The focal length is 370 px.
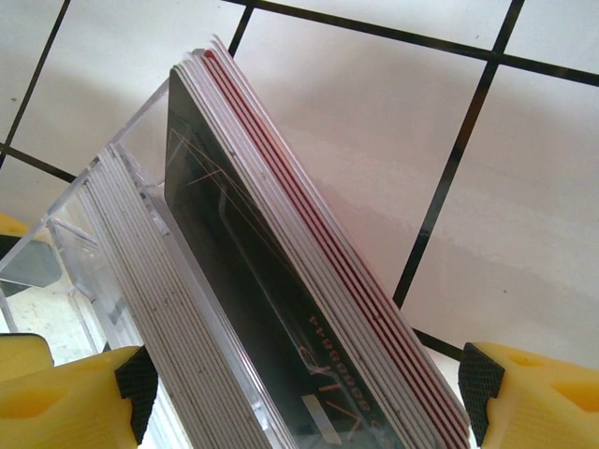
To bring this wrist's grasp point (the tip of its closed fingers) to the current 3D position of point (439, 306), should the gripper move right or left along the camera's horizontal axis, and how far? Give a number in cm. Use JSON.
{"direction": "right", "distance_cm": 4.5}

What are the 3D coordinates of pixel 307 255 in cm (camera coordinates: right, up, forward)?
(0.1, -0.5, 6.5)

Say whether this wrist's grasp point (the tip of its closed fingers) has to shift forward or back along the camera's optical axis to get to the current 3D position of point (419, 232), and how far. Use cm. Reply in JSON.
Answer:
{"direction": "forward", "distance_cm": 3.6}

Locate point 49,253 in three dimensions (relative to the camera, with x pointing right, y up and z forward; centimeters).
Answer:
(-9.5, -0.9, 13.9)

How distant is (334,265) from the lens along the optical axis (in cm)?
6.2

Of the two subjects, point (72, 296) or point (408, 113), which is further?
point (72, 296)

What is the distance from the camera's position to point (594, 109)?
0.12 m

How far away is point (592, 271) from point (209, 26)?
0.564ft

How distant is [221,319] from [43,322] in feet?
0.43

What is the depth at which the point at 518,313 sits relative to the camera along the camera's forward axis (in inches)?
4.65

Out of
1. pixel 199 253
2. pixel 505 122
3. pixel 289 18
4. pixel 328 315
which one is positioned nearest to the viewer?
pixel 328 315

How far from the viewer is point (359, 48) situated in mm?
142

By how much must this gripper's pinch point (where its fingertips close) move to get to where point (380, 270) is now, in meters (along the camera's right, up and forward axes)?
(0.027, 0.019, 0.038)

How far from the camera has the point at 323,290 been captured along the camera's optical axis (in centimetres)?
6.1

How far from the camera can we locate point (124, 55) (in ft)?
0.56

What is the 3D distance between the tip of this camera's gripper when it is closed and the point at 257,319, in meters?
0.03

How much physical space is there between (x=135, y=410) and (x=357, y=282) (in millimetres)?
62

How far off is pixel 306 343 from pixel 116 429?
4.6 centimetres

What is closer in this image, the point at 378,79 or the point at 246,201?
the point at 246,201

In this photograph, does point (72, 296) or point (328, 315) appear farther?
point (72, 296)

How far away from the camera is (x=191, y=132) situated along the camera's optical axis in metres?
0.07

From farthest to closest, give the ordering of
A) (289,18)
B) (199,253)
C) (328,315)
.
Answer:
1. (289,18)
2. (199,253)
3. (328,315)

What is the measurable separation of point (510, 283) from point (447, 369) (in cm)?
3.5

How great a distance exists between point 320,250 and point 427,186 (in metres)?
0.08

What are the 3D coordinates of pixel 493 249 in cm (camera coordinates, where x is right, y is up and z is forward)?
(6.5, -0.7, 12.2)

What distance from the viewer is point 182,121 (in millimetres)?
76

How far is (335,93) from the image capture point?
14.2 centimetres
